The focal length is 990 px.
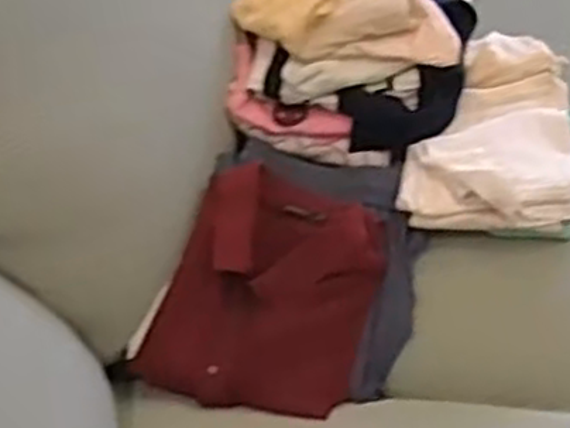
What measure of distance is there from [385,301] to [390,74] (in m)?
0.265

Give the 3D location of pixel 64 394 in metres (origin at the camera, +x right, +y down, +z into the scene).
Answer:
(-0.201, 0.167, 0.973)

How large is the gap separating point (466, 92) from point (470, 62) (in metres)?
0.059

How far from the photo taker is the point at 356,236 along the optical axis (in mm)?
1022

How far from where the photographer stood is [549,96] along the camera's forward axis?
1.070 metres

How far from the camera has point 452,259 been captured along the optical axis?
3.488 ft

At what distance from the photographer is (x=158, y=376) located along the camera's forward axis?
3.428 feet

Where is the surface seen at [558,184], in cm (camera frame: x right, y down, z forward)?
(28.2, -3.0, 99.6)

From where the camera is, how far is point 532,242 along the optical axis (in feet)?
3.455

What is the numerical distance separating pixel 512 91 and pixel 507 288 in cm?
22.6

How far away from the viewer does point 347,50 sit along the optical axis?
43.47 inches

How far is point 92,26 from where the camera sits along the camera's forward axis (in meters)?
1.295

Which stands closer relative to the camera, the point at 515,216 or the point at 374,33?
the point at 515,216

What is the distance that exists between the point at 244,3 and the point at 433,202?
334mm

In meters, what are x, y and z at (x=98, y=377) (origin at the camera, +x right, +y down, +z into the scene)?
(-0.178, 0.158, 1.012)

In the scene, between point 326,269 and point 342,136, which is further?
point 342,136

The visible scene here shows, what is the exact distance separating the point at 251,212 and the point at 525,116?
1.044 ft

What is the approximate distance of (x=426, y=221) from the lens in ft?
3.427

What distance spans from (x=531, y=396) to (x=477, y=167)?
0.268 meters

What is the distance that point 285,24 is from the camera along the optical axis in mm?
1113
